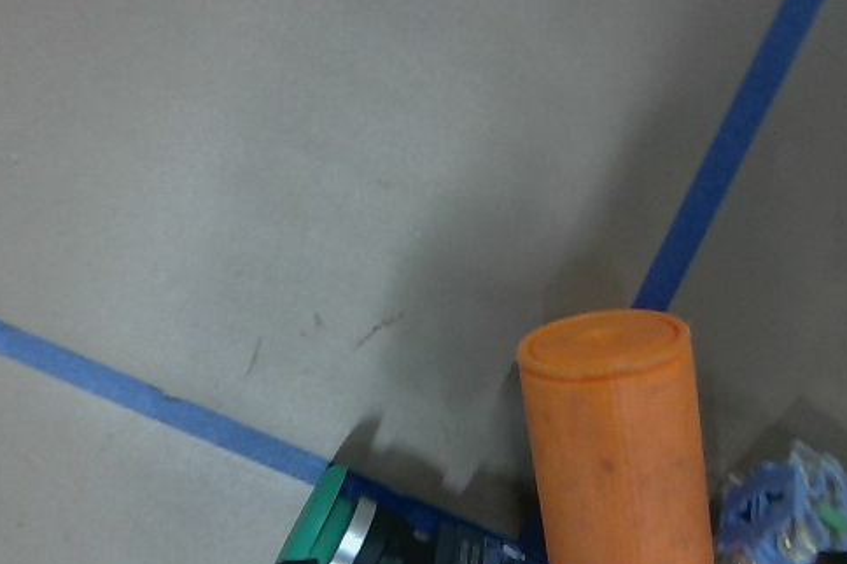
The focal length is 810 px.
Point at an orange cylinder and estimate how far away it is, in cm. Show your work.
Location: (608, 377)
Opposite edges: (541, 497), (704, 474)
Span in pixels = sqrt((704 - 541)^2 + (497 - 474)^2) = 165 px
True span: about 4.3 cm
Distance from the camera = focal length * true span / span in pixels = 810 * 4.3 / 165 = 21.1 cm
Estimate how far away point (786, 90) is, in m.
0.224
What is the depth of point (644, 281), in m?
0.236
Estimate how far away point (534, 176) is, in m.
0.230
